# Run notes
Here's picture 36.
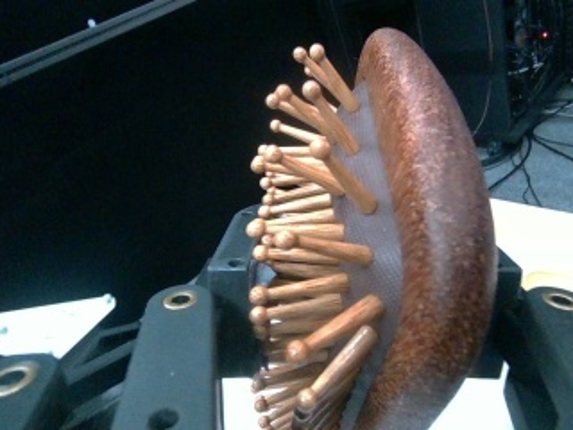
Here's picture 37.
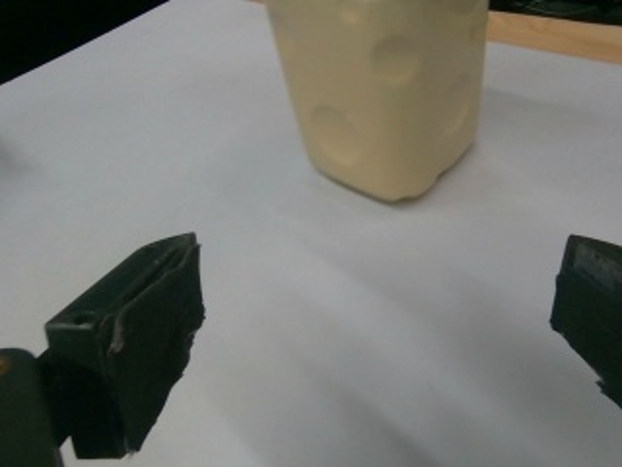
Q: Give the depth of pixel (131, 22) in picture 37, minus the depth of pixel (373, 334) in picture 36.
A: 0.449 meters.
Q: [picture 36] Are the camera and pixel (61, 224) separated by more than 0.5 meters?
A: Yes.
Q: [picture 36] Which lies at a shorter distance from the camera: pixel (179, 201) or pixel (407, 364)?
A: Pixel (407, 364).
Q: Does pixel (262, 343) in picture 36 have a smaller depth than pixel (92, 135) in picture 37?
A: Yes.
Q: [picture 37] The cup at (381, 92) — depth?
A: ~0.174 meters.
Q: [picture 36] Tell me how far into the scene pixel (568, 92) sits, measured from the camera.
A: ~1.764 meters.
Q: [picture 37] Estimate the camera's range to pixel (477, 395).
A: ~0.153 meters.
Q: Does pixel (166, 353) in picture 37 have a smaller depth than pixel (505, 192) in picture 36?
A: Yes.
